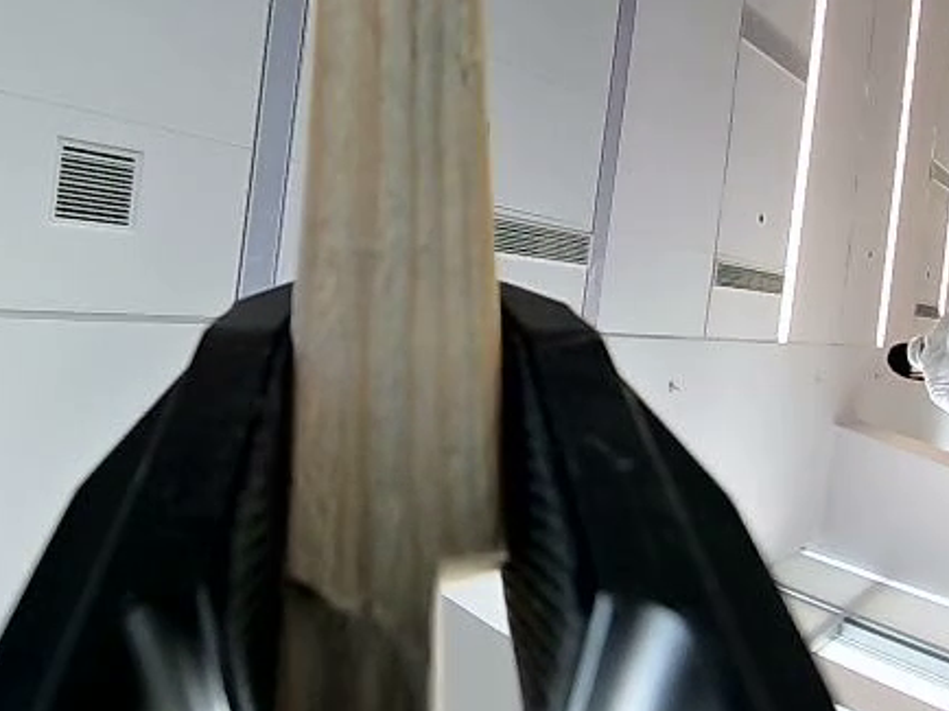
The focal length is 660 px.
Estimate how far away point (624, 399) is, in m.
0.065
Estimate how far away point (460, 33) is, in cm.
8.2
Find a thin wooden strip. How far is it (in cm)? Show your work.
Position in the image: (394, 497)
Edge pixels: (302, 259), (493, 266)
Apparent size = √((493 - 302)² + (266 - 259)²) = 191 px
True size ≈ 2.1 cm
Distance from the camera = focal length · true size / apparent size = 660 · 2.1 / 191 = 7.3 cm
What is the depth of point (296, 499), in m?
0.068
